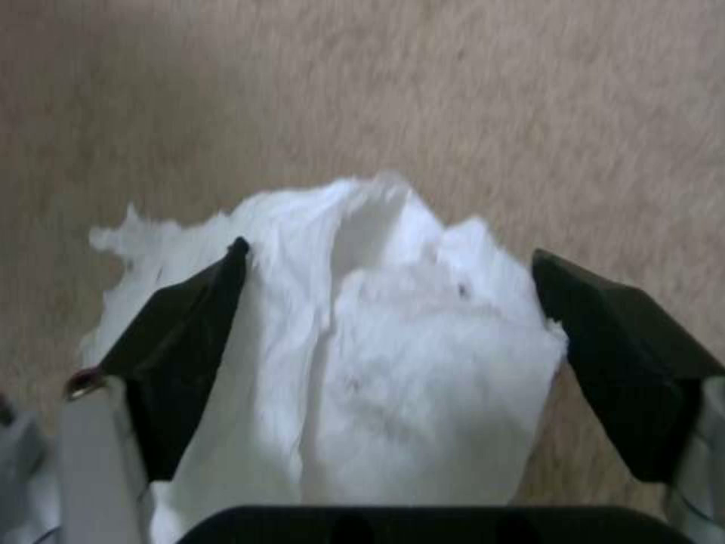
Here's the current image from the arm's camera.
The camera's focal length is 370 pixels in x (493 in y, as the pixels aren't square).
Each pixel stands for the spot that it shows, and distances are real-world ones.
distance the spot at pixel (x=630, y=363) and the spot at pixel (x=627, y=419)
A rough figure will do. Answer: 1 centimeter.
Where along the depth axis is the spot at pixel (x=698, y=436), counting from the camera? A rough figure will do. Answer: 7 centimeters.
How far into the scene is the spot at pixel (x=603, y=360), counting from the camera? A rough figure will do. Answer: 9 centimeters.
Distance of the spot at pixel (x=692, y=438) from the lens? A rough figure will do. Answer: 7 centimeters.
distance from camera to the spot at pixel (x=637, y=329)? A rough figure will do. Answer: 8 centimeters.
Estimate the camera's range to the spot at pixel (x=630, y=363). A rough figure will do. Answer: 8 centimeters.
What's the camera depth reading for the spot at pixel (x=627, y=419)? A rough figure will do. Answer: 8 centimeters.
